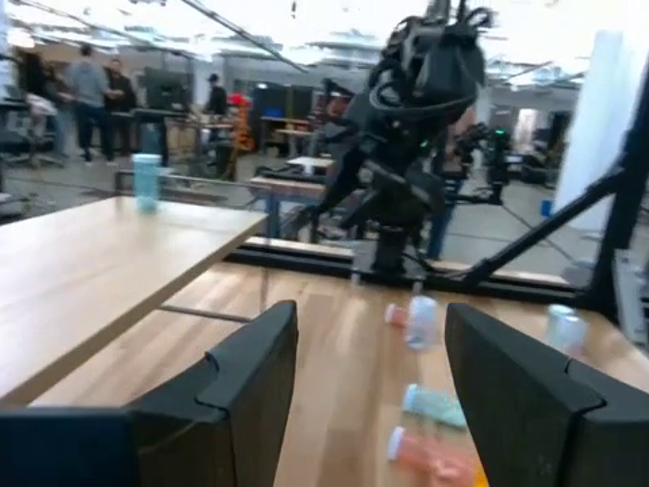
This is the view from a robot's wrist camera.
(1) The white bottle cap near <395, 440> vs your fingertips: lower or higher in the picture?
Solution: lower
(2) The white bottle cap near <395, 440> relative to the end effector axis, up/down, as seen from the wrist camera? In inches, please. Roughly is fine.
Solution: down 8 inches
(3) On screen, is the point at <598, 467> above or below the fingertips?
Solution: below
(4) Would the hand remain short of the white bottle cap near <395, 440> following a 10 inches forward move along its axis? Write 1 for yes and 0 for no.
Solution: 0
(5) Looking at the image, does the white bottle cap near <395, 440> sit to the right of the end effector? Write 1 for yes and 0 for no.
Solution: 1
